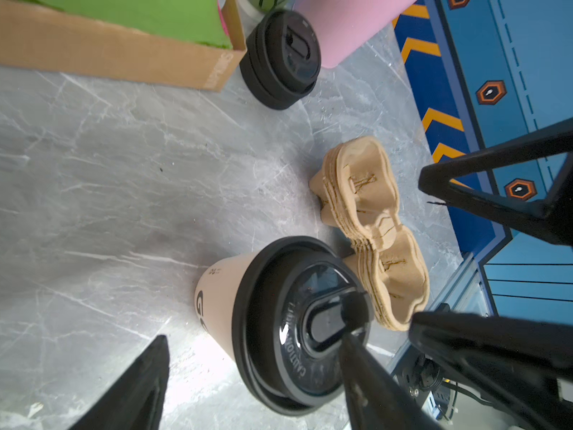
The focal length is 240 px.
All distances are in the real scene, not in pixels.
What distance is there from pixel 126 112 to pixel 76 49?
1.95 inches

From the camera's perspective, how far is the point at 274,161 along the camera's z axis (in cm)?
28.8

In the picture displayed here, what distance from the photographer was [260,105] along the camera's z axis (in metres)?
0.287

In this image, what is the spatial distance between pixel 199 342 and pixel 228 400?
0.058 meters

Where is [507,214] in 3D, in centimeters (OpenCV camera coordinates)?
(12.3, -0.1, 15.4)

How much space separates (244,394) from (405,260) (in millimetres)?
247

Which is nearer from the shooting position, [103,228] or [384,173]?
[103,228]

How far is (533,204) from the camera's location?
0.157 metres

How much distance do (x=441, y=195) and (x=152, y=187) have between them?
0.213m

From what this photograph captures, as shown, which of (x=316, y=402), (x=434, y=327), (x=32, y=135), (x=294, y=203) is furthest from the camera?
(x=294, y=203)

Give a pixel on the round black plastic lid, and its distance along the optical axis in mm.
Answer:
[292,326], 120 mm

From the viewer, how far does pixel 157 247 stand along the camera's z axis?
0.192 metres

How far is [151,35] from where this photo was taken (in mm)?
158

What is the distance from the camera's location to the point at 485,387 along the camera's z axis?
0.286ft

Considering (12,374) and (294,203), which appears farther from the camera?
(294,203)

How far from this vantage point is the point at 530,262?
1.972ft

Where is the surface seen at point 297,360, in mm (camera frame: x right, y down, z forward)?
(4, 66, 120)

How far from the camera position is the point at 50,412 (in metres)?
0.138
